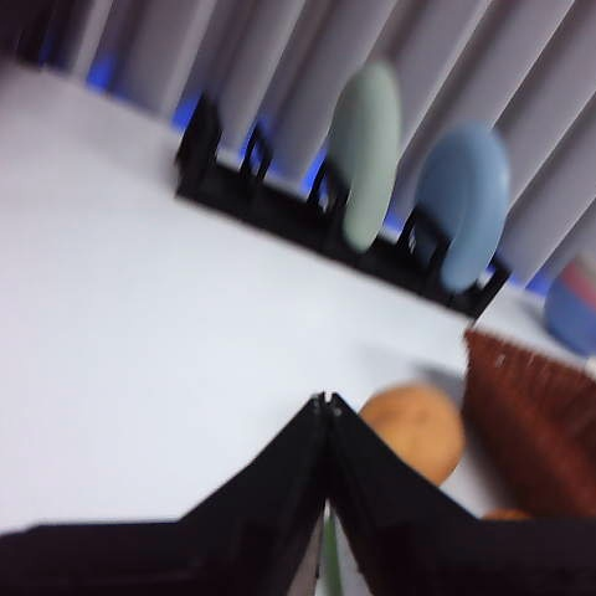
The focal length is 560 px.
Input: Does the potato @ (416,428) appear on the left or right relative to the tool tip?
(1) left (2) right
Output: (2) right
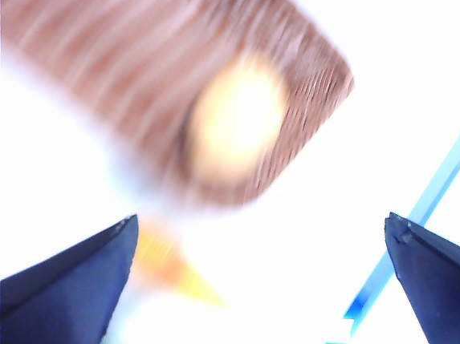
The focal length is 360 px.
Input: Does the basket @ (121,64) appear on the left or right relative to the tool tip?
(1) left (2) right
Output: (1) left
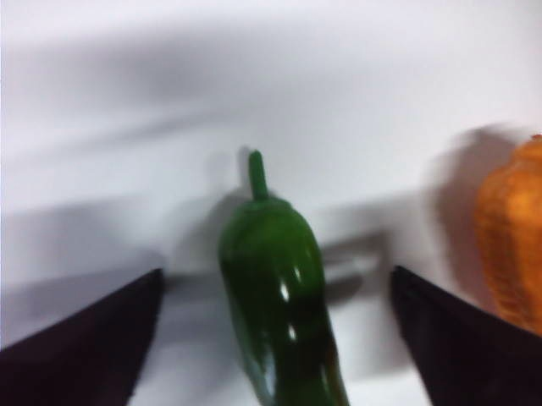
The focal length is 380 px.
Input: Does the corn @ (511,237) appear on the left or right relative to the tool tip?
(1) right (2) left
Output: (1) right
